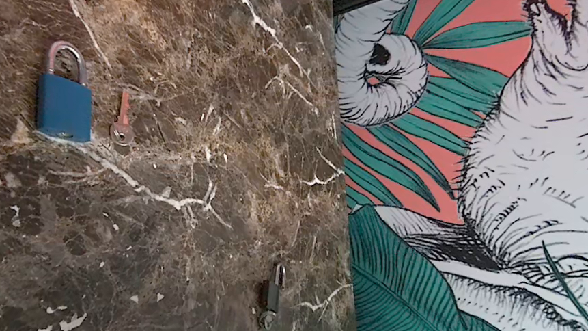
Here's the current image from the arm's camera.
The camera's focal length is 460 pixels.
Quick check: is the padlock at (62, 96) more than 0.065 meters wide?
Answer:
nope
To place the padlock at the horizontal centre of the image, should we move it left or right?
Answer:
right
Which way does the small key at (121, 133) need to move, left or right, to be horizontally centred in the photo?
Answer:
right
